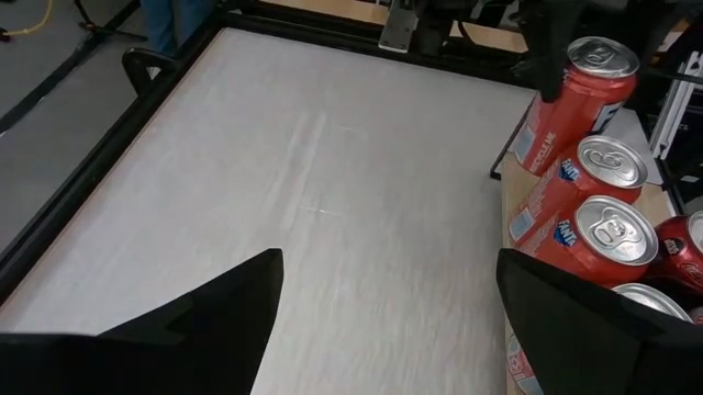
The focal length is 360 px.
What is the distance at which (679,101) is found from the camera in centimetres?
51.2

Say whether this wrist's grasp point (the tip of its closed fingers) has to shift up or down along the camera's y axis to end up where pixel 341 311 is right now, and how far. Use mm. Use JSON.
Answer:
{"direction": "down", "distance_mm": 92}

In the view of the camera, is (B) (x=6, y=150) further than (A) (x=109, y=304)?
Yes

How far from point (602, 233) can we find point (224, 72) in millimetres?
522

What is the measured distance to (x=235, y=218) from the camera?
0.404m

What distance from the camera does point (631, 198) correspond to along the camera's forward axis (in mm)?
271

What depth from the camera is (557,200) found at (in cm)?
29.7

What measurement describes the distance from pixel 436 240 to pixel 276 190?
20.0 centimetres

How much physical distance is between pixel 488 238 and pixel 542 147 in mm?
130

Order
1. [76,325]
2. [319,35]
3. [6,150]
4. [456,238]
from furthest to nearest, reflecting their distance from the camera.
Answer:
[6,150] → [319,35] → [456,238] → [76,325]

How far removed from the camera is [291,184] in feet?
1.438

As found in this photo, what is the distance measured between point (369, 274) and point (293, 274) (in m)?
0.081

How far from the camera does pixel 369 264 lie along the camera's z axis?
0.389 m

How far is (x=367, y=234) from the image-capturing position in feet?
1.345

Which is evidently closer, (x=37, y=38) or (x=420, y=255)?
(x=420, y=255)

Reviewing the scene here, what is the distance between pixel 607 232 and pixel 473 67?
1.421 feet

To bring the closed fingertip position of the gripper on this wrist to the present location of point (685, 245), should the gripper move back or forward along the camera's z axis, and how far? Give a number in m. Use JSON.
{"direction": "forward", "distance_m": 0.132}

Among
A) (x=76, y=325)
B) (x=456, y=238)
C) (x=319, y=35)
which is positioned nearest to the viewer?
(x=76, y=325)

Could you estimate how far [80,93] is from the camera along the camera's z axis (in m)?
1.612

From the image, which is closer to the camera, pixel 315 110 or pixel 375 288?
pixel 375 288

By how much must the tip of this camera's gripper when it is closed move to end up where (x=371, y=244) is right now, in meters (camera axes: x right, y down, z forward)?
(0.009, 0.030, 0.295)

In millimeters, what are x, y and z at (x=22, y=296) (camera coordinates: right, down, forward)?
(-315, 91, 334)

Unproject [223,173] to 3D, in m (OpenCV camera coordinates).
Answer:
(-0.162, -0.033, 0.438)

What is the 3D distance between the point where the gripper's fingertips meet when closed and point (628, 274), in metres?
0.203

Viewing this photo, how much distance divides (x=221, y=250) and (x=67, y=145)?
4.961ft

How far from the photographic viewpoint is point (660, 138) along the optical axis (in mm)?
526

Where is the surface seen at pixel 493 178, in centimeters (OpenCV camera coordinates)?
(18.6, -3.0, 47.4)
